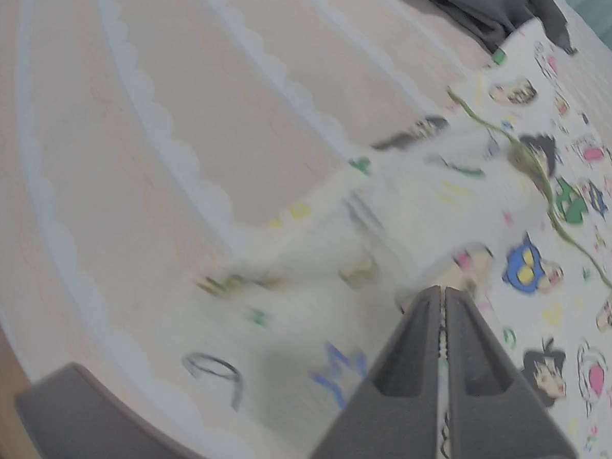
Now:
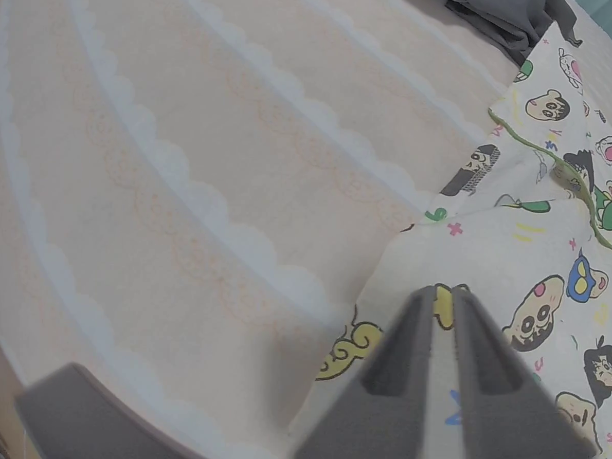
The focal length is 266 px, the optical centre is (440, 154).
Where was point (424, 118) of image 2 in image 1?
[373, 84]
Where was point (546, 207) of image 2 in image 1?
[480, 172]
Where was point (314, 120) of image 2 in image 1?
[268, 70]
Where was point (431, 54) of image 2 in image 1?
[398, 33]
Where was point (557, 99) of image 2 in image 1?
[526, 87]
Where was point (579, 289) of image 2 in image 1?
[523, 278]
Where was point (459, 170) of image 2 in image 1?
[397, 132]
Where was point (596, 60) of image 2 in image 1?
[591, 71]
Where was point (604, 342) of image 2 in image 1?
[553, 345]
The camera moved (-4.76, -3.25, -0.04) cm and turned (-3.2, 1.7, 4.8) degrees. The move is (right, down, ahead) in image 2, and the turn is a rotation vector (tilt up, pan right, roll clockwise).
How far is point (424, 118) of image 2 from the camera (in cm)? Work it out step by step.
In image 1: (373, 84)
Lens distortion: small
Corrected for the turn = (373, 84) rotated by (3.2, -1.7, -4.8) degrees = (357, 74)
Shift in x = 357 - 424 = -67 px
Pixels from centre = 357 - 440 = -83 px
Depth = (focal length · move right - pixels from centre · move ahead) / shift = (266 · (-4.76) - (-83) · (-0.04)) / (-67) = (-1266.16 - 3.32) / (-67) = -1269.48 / (-67) = 18.9 cm
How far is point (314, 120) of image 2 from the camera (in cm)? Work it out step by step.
In image 1: (268, 70)
Lens distortion: too large to triangulate
Depth by eye ≈ 14.2 cm
